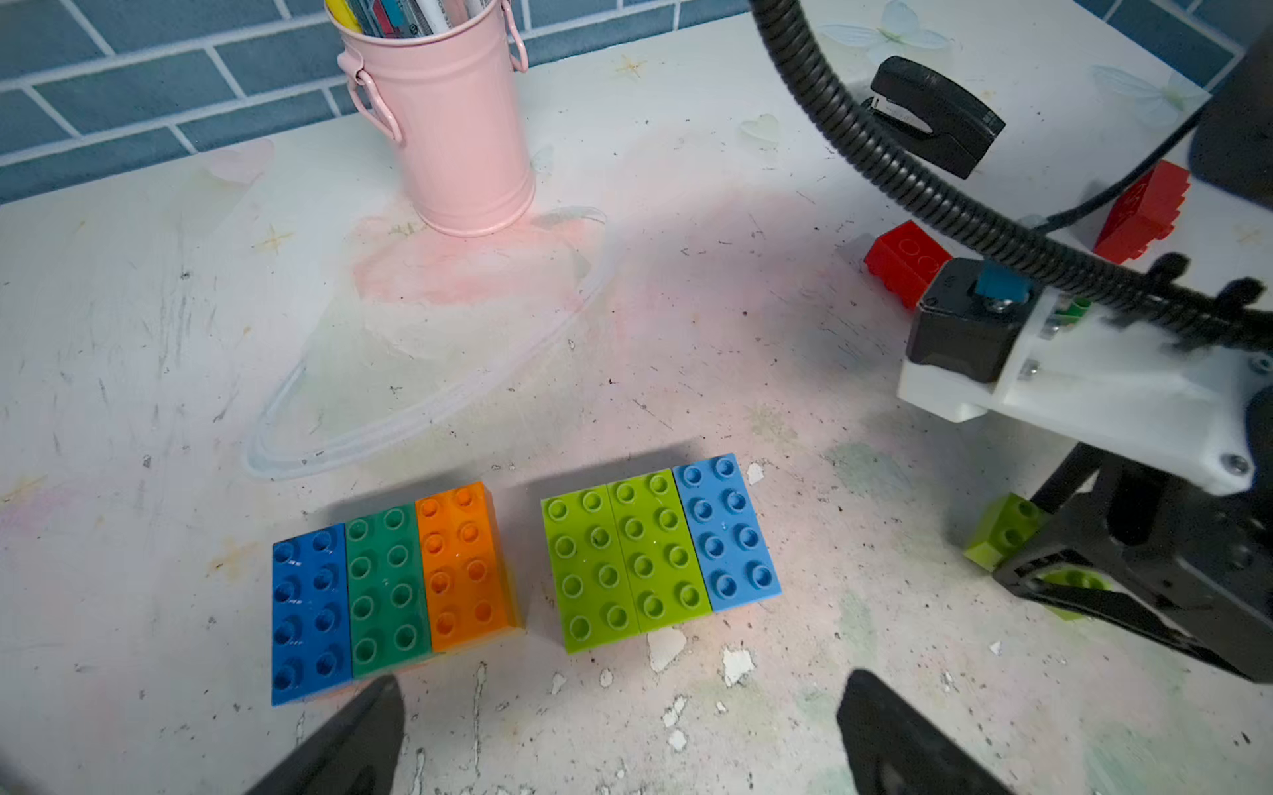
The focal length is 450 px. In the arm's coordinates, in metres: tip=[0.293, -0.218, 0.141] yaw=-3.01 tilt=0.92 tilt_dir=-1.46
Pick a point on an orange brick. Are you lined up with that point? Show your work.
Orange brick: pixel (466, 572)
Spot straight below the gripper: (614, 666)
Error right in the picture ≈ -0.064 m
Error up in the picture ≈ 0.035 m
Picture right, in the arm's axes = (cos(yaw), sin(yaw)) = (cos(-3.01), sin(-3.01)) = (-0.991, -0.131)
Picture up, in the arm's axes = (-sin(yaw), cos(yaw)) = (0.131, -0.991)
Move = error right × picture right + error up × picture up = -0.064 × (-0.991, -0.131) + 0.035 × (0.131, -0.991) = (0.068, -0.026) m
Goal = tip + move = (0.293, -0.218) + (0.068, -0.026) = (0.361, -0.244) m
Length of the move = √(0.068² + (-0.026)²) = 0.073 m
Lined up (within 0.02 m)? 0.073 ≥ 0.02, so no
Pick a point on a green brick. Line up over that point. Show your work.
Green brick: pixel (382, 539)
Spot straight below the gripper: (614, 666)
Error right in the picture ≈ -0.107 m
Error up in the picture ≈ 0.048 m
Picture right, in the arm's axes = (cos(yaw), sin(yaw)) = (cos(-3.01), sin(-3.01)) = (-0.991, -0.131)
Picture up, in the arm's axes = (-sin(yaw), cos(yaw)) = (0.131, -0.991)
Move = error right × picture right + error up × picture up = -0.107 × (-0.991, -0.131) + 0.048 × (0.131, -0.991) = (0.112, -0.034) m
Goal = tip + move = (0.293, -0.218) + (0.112, -0.034) = (0.405, -0.252) m
Length of the move = √(0.112² + (-0.034)²) = 0.117 m
Lined up before the move (within 0.02 m)? 0.117 ≥ 0.02, so no
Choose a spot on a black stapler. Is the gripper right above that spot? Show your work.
Black stapler: pixel (957, 139)
Spot straight below the gripper: (614, 666)
Error right in the picture ≈ 0.252 m
Error up in the picture ≈ 0.329 m
Picture right, in the arm's axes = (cos(yaw), sin(yaw)) = (cos(-3.01), sin(-3.01)) = (-0.991, -0.131)
Picture up, in the arm's axes = (-sin(yaw), cos(yaw)) = (0.131, -0.991)
Move = error right × picture right + error up × picture up = 0.252 × (-0.991, -0.131) + 0.329 × (0.131, -0.991) = (-0.207, -0.359) m
Goal = tip + move = (0.293, -0.218) + (-0.207, -0.359) = (0.086, -0.577) m
Length of the move = √((-0.207)² + (-0.359)²) = 0.414 m
Lined up (within 0.02 m)? 0.414 ≥ 0.02, so no
